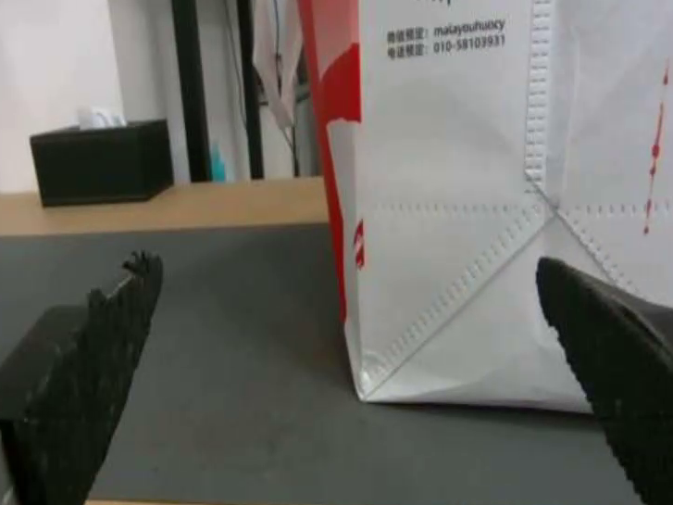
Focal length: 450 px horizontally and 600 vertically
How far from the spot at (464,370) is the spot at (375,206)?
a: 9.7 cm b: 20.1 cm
a: 9.7 cm
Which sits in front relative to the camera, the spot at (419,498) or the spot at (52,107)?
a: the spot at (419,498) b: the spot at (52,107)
a: the spot at (419,498)
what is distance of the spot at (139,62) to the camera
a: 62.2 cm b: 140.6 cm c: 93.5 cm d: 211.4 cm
c: 93.5 cm
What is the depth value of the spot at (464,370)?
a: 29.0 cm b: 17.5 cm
a: 29.0 cm
